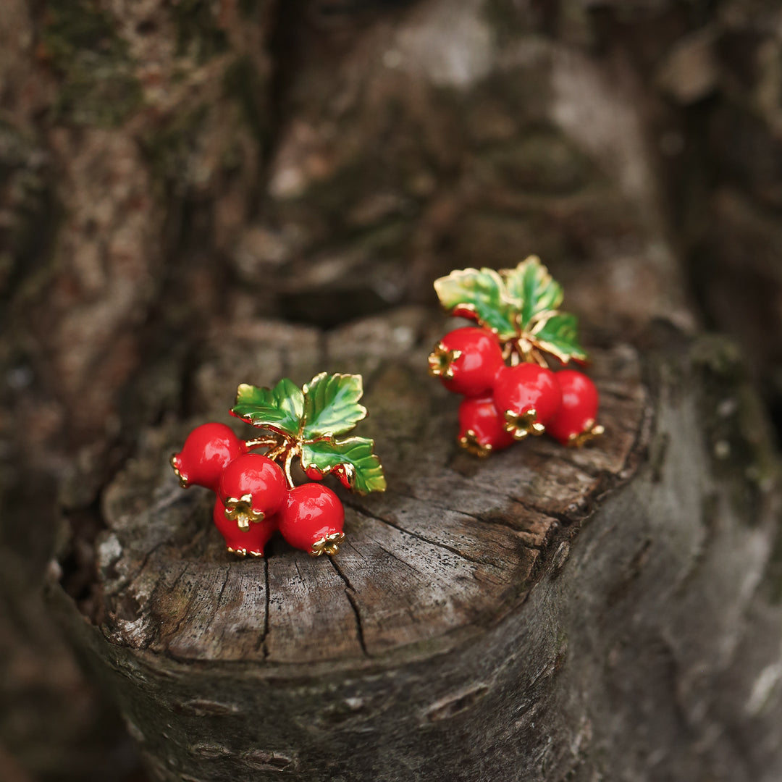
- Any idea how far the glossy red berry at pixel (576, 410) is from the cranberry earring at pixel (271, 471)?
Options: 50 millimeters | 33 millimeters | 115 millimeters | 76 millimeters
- 33 millimeters
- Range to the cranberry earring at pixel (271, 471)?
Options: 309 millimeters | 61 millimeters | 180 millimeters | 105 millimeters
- 105 millimeters
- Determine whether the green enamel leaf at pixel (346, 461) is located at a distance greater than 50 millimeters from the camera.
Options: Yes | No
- Yes
